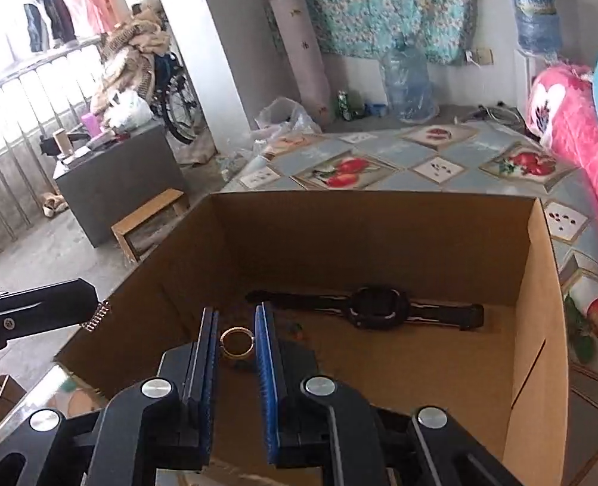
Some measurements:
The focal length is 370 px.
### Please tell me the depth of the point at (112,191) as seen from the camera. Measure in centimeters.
Estimated at 145.1 cm.

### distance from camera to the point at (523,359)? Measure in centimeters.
Maybe 22.6 cm.

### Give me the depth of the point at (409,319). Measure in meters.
Estimated at 0.304 m.

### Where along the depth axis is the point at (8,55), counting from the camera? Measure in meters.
1.654 m, roughly.

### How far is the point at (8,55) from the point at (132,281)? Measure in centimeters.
The distance is about 262.1 cm.

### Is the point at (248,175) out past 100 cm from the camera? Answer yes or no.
No.

